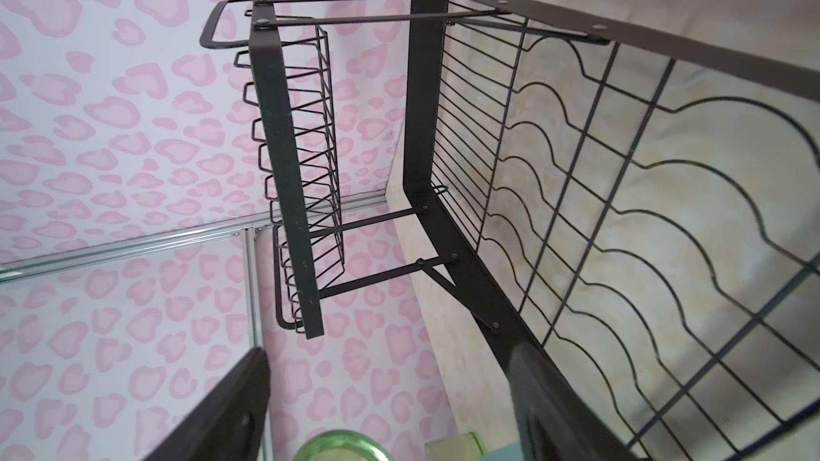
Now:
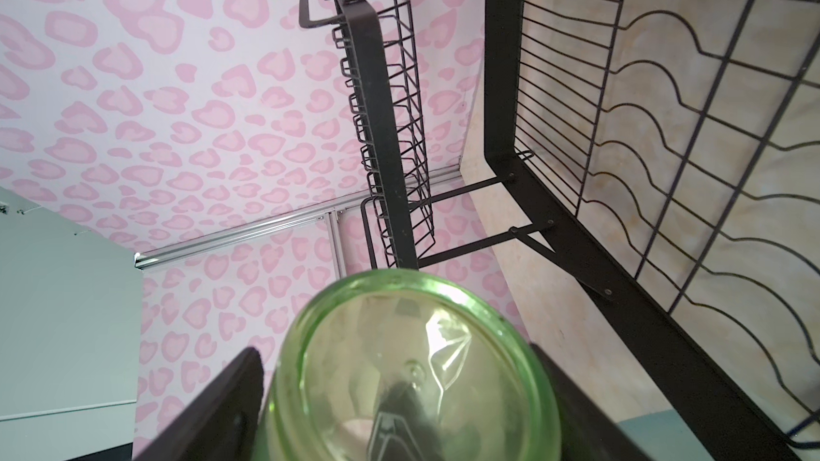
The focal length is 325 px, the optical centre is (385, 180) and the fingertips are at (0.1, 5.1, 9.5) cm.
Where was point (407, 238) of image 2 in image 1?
[308, 270]
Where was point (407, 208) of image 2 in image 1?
[308, 239]
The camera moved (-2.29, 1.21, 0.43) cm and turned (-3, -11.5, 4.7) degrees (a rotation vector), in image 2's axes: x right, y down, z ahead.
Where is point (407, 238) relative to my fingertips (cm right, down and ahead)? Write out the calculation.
Same point in image 1: (308, 270)
Lens distortion: small
With the camera's turn undone = (308, 270) rotated by (3, 11.5, -4.7) degrees = (382, 253)
Parallax in x = 382 − 407 = -25 px
Pixels from centre = 382 − 385 = -3 px
Depth = (focal length × move right − pixels from centre × move ahead) ÷ parallax = (325 × (-2.29) − (-3) × 0.43) ÷ (-25) = (-744.25 − (-1.29)) ÷ (-25) = -742.96 ÷ (-25) = 29.7 cm
Right of the camera ≈ 2.1 cm
Down from the camera ≈ 5.0 cm
From the fingertips = (right, down, depth) − fingertips = (2.1, 5.0, 29.7) − (0.1, 5.1, 9.5) = (2.0, -0.1, 20.2) cm
Between the fingers? no
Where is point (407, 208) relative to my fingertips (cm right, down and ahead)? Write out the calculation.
Same point in image 1: (308, 239)
Lens distortion: small
With the camera's turn undone = (308, 239) rotated by (3, 11.5, -4.7) degrees = (379, 224)
Parallax in x = 379 − 407 = -28 px
Pixels from centre = 379 − 385 = -6 px
Depth = (focal length × move right − pixels from centre × move ahead) ÷ parallax = (325 × (-2.29) − (-6) × 0.43) ÷ (-28) = (-744.25 − (-2.58)) ÷ (-28) = -741.67 ÷ (-28) = 26.5 cm
Right of the camera ≈ 1.8 cm
Down from the camera ≈ 2.1 cm
From the fingertips = (right, down, depth) − fingertips = (1.8, 2.1, 26.5) − (0.1, 5.1, 9.5) = (1.7, -3.0, 17.0) cm
Between the fingers? no
